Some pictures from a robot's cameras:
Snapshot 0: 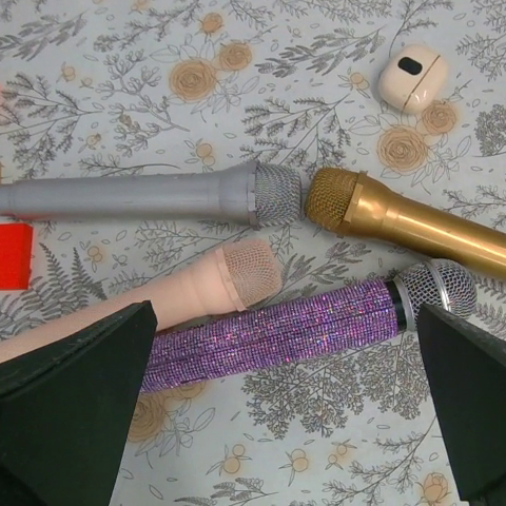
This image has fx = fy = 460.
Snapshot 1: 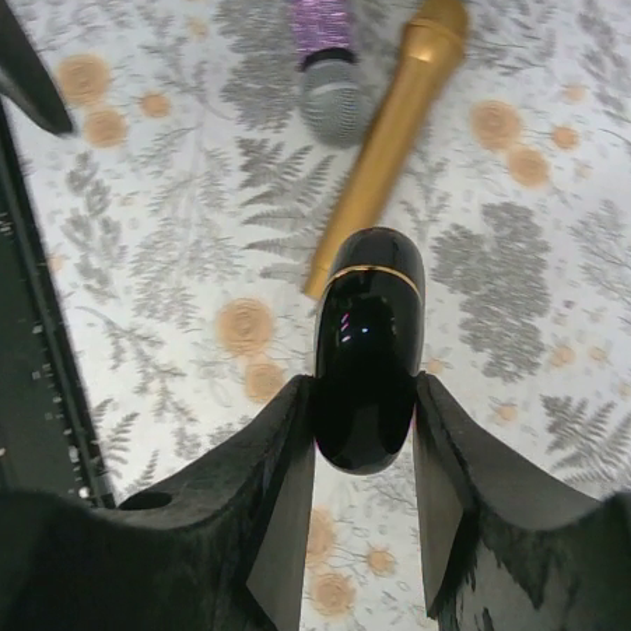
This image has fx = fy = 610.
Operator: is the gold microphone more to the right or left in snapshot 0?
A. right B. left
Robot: A
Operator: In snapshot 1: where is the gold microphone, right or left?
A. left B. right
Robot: B
